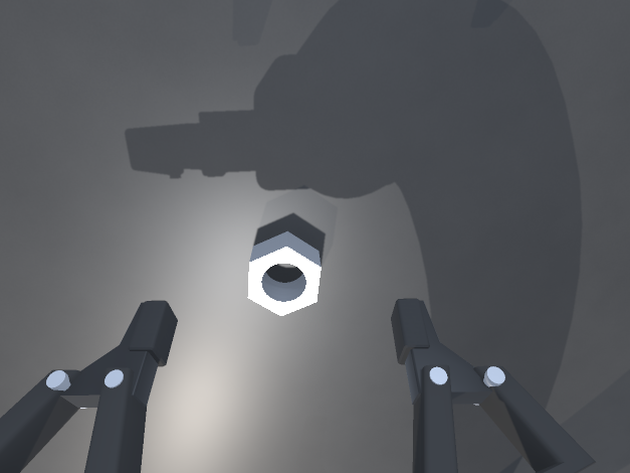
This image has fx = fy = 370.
Q1. i need the depth for the nut at (278, 291)
Tell me briefly.
A1. Roughly 180 mm from the viewpoint.

Q2. the depth at pixel (333, 57)? Tell me briefly.
A2. Approximately 147 mm.

Q3. How far off is pixel (115, 44) from whoever took this picture? Tell me briefly.
A3. About 141 mm from the camera.

Q4. please estimate depth for pixel (215, 356)
Answer in a sentence.
A4. It's roughly 206 mm from the lens.

Q5. What is the distance between the camera and pixel (536, 396)? Answer in a sentence.
A5. It's about 232 mm away.

